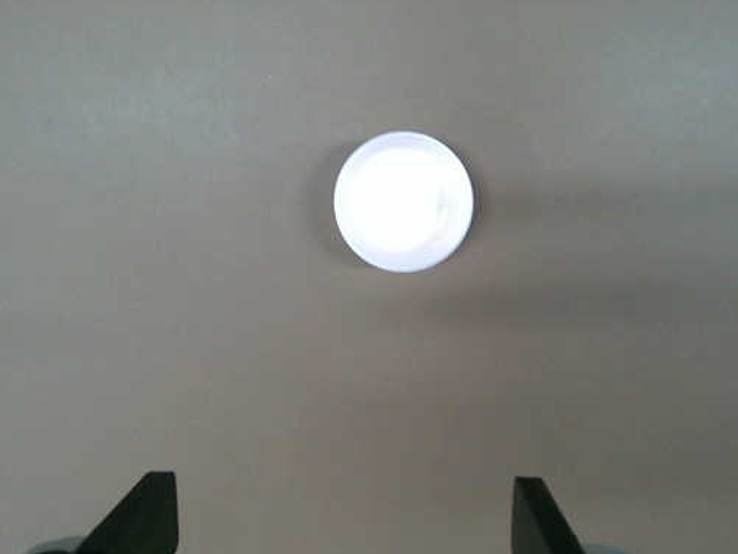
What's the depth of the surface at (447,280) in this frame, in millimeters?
554
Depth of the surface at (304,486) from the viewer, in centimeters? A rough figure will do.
60
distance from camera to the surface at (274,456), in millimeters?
593
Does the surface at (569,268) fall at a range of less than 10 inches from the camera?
no
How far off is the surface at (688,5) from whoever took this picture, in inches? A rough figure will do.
20
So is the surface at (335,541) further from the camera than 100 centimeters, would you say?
no
